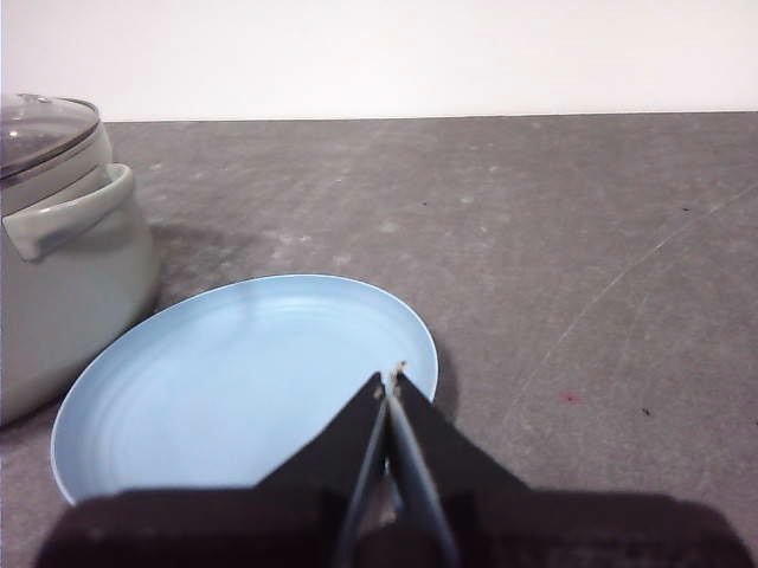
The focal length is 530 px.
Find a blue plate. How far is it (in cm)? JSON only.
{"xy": [232, 378], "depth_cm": 32.4}
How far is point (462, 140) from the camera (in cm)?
66.1
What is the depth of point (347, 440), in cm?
9.3
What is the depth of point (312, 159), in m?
0.65
